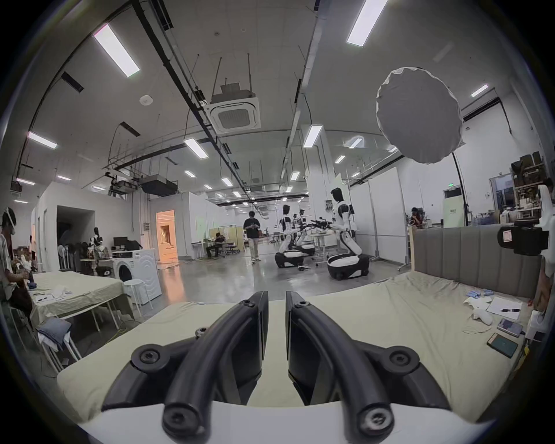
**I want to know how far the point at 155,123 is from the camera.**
Approximately 4.18 m

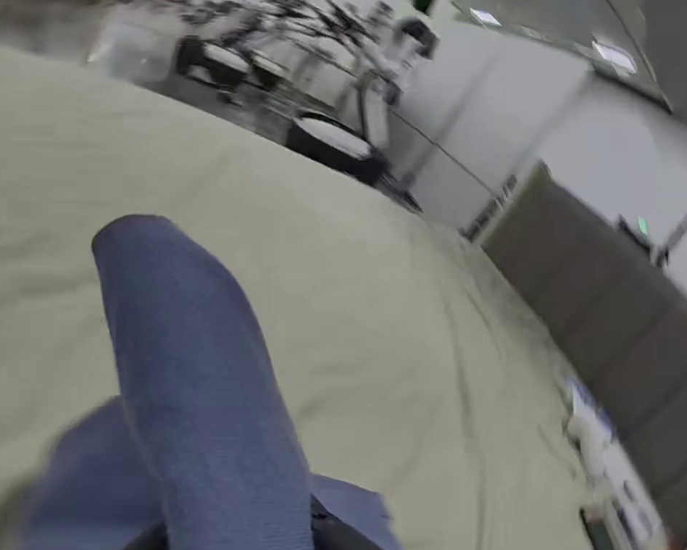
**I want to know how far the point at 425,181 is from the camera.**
Approximately 3.51 m

